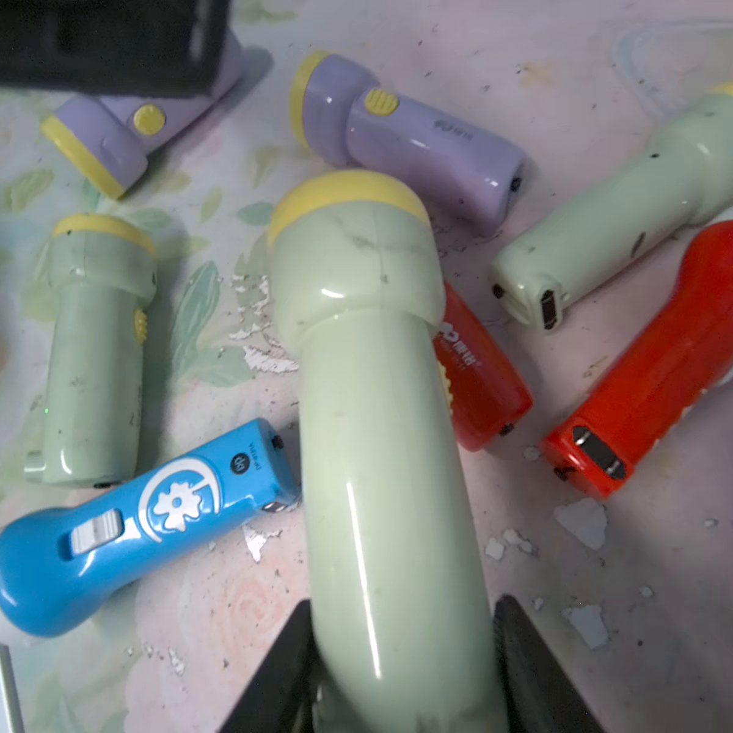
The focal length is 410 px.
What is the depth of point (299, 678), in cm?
7.3
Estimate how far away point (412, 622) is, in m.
0.07
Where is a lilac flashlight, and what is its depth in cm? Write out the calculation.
Pixel: (368, 128)
Opposite edges: (293, 87), (511, 199)
Size in pixels = √((511 − 293)² + (199 − 87)²) = 245 px
Actual size ≈ 12.2 cm
Depth = focal length × actual size ÷ size in pixels = 410 × 12.2 ÷ 245 = 20.4 cm
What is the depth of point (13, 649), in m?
0.19
